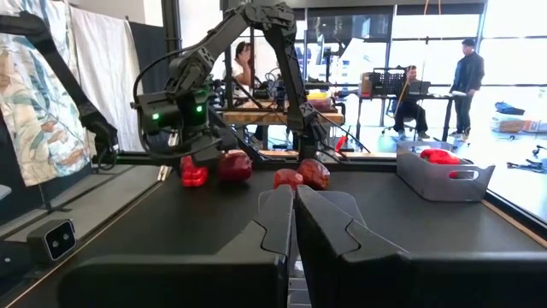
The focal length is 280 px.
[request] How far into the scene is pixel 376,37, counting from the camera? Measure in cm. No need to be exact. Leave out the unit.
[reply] 391
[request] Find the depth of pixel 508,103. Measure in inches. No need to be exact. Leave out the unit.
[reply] 150
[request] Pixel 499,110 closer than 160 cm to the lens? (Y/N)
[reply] N
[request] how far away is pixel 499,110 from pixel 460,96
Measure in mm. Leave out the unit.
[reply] 703
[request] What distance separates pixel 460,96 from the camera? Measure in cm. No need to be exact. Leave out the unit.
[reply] 369
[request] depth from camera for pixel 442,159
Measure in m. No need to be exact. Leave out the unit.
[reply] 0.62
